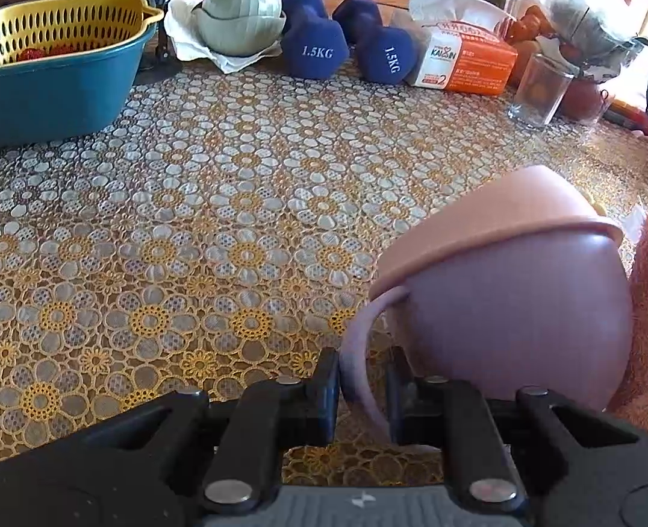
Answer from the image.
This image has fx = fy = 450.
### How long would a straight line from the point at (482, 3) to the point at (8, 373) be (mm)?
about 539 millimetres

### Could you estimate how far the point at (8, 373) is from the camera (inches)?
about 6.6 inches

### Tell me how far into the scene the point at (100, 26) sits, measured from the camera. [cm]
about 33.8 centimetres

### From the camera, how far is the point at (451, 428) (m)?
about 0.081 metres

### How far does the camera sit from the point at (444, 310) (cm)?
about 13.9 centimetres

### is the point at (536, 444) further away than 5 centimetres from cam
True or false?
true

